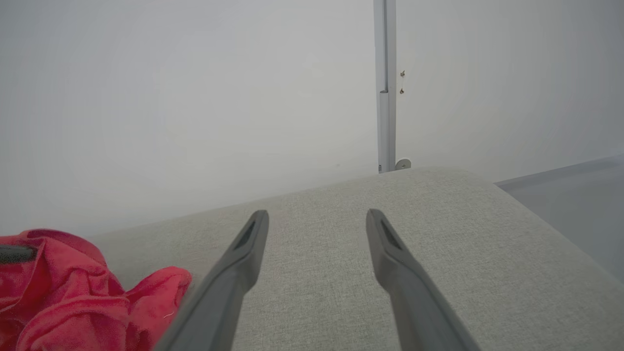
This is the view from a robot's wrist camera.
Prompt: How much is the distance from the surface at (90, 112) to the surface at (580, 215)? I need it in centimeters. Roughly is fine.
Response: 126 cm

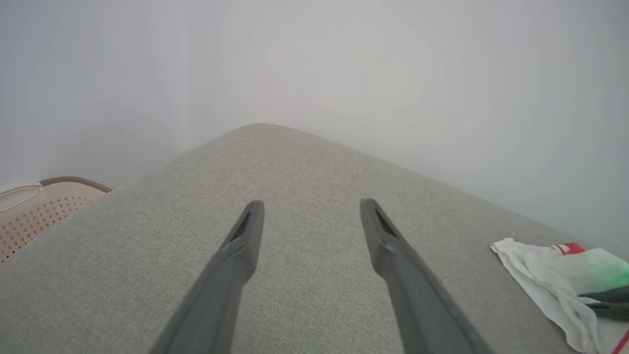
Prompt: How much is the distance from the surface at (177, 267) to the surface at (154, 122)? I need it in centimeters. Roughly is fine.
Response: 55 cm

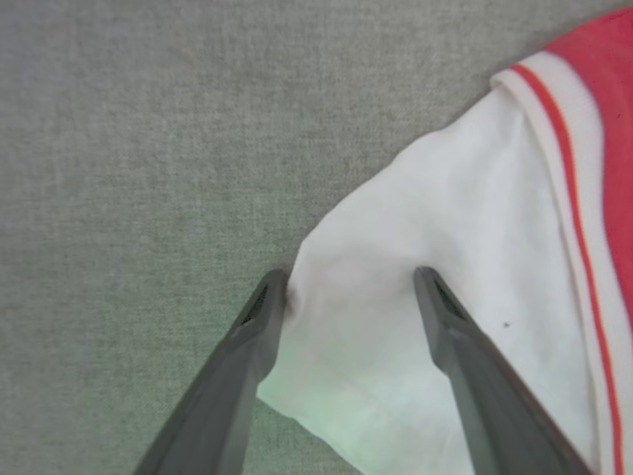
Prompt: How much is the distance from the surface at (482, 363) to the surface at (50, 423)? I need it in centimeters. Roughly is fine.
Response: 14 cm

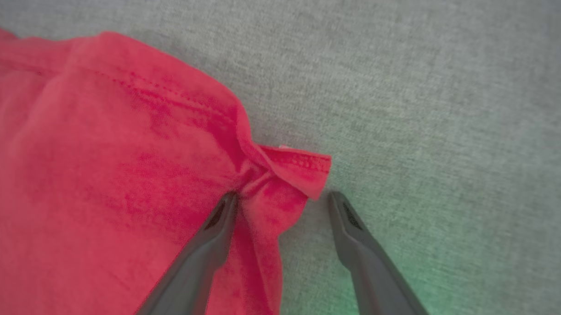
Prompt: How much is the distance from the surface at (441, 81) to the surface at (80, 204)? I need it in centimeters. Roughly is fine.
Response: 16 cm

